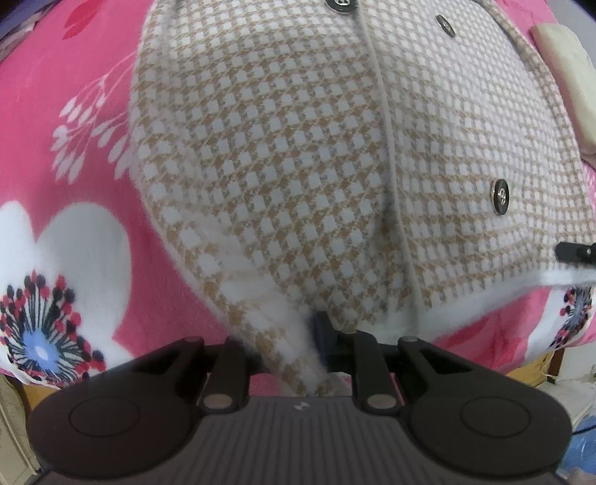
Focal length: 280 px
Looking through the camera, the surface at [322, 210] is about 14.9 cm away.
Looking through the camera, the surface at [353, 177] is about 15.2 cm away.
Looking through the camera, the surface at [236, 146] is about 13.7 cm away.
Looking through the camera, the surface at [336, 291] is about 15.5 cm away.
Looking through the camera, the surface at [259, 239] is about 14.2 cm away.
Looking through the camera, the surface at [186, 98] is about 13.0 cm away.
